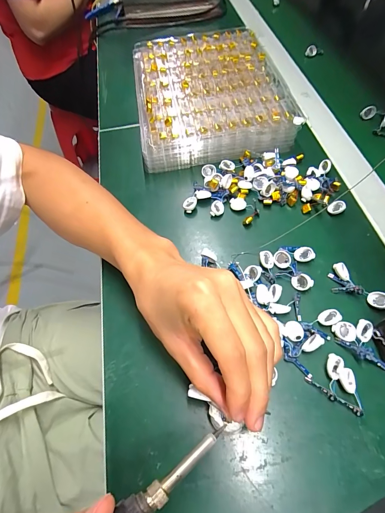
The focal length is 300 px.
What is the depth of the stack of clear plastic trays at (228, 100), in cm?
43.3
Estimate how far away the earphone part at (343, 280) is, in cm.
28.5
